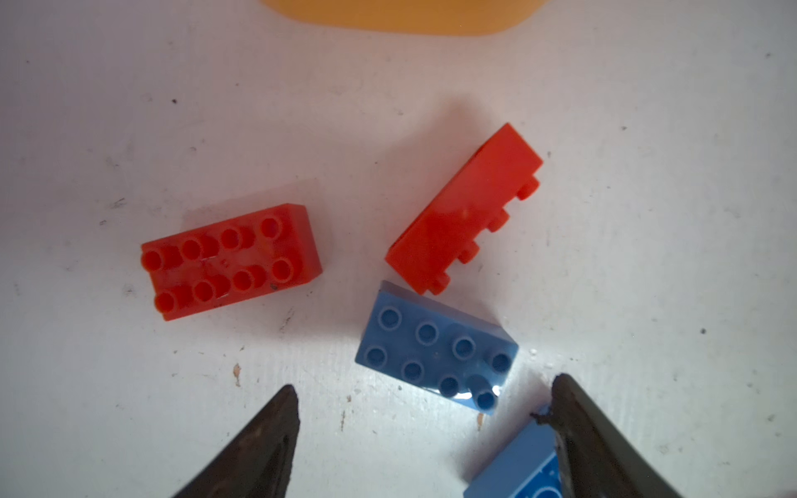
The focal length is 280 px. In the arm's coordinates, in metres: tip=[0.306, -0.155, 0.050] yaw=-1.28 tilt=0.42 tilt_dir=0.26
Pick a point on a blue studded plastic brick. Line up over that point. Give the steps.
Blue studded plastic brick: at (433, 346)
Going straight down, the gripper lands at: (397, 371)
Error right in the image ≈ 0.015 m
Error up in the image ≈ 0.009 m
Image right, in the arm's axes = (cos(yaw), sin(yaw)) = (cos(-1.28), sin(-1.28)) = (0.287, -0.958)
Image up, in the arm's axes = (-sin(yaw), cos(yaw)) = (0.958, 0.287)
Move = error right × image right + error up × image up = 0.015 × (0.287, -0.958) + 0.009 × (0.958, 0.287) = (0.013, -0.012) m
Target = tip + move = (0.306, -0.155) + (0.013, -0.012) = (0.319, -0.167) m
Distance to move = √(0.013² + (-0.012)²) = 0.018 m
Already lined up (within 0.02 m)? 0.018 < 0.02, so yes
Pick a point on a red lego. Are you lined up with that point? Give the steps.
Red lego: at (494, 179)
Going straight down, the gripper lands at: (397, 371)
Error right in the image ≈ 0.034 m
Error up in the image ≈ 0.072 m
Image right, in the arm's axes = (cos(yaw), sin(yaw)) = (cos(-1.28), sin(-1.28)) = (0.287, -0.958)
Image up, in the arm's axes = (-sin(yaw), cos(yaw)) = (0.958, 0.287)
Move = error right × image right + error up × image up = 0.034 × (0.287, -0.958) + 0.072 × (0.958, 0.287) = (0.079, -0.012) m
Target = tip + move = (0.306, -0.155) + (0.079, -0.012) = (0.385, -0.167) m
Distance to move = √(0.079² + (-0.012)²) = 0.080 m
Lined up (within 0.02 m)? 0.080 ≥ 0.02, so no
